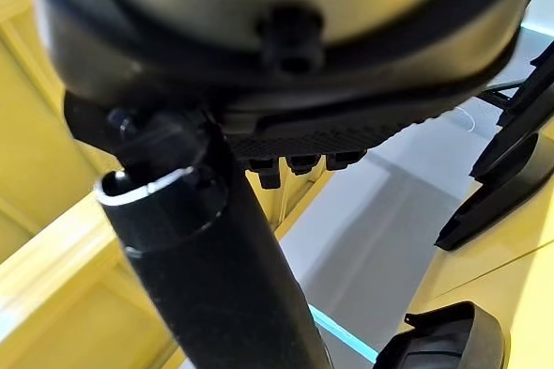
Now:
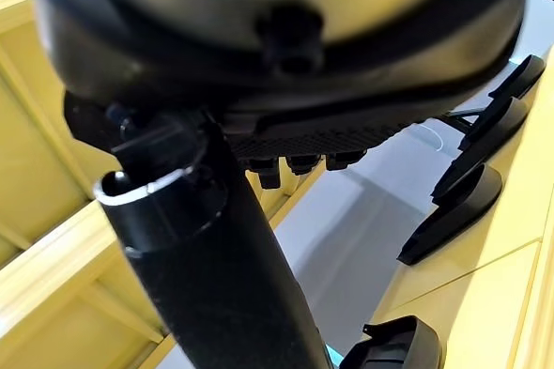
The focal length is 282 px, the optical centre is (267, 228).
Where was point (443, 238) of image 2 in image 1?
[491, 217]
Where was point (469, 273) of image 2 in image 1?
[530, 253]
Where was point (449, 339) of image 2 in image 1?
[512, 329]
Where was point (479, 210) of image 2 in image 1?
[535, 184]
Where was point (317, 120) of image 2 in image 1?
on the gripper
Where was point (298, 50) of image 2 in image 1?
on the gripper
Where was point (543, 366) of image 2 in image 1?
out of view
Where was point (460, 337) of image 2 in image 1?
[527, 325]
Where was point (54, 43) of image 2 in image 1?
on the gripper
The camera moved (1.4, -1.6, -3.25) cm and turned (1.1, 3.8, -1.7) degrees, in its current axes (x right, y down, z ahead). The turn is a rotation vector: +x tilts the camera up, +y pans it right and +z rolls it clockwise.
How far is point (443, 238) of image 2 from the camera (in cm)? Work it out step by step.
Match in image 1: (491, 217)
Lens distortion: small
Corrected for the turn = (491, 217) rotated by (-1.1, -3.8, 1.7) degrees = (462, 229)
Shift in x = 462 - 443 = 19 px
Pixels from centre = 462 - 267 = 195 px
Depth = (focal length · move right - pixels from centre · move ahead) / shift = (282 · 1.4 - 195 · (-3.25)) / 19 = (394.8 - (-633.75)) / 19 = 1028.55 / 19 = 54.1 cm
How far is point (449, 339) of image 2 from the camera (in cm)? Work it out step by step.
Match in image 1: (512, 329)
Lens distortion: small
Corrected for the turn = (512, 329) rotated by (-1.1, -3.8, 1.7) degrees = (480, 336)
Shift in x = 480 - 449 = 31 px
Pixels from centre = 480 - 267 = 213 px
Depth = (focal length · move right - pixels from centre · move ahead) / shift = (282 · 1.4 - 213 · (-3.25)) / 31 = (394.8 - (-692.25)) / 31 = 1087.05 / 31 = 35.1 cm
